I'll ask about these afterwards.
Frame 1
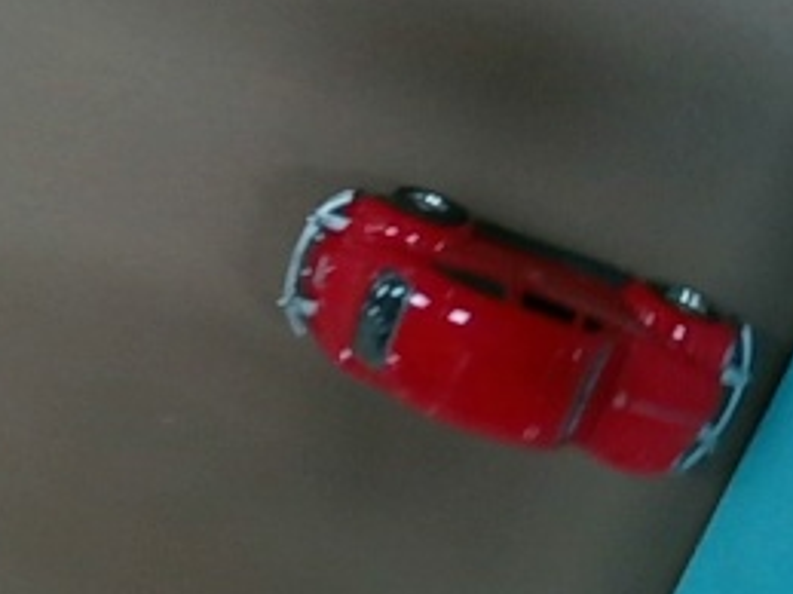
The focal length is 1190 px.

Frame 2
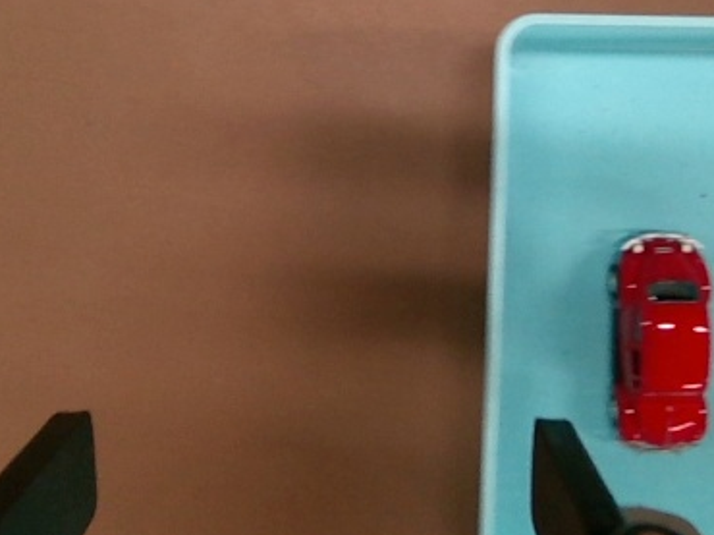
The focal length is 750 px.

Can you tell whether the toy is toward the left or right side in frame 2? Right
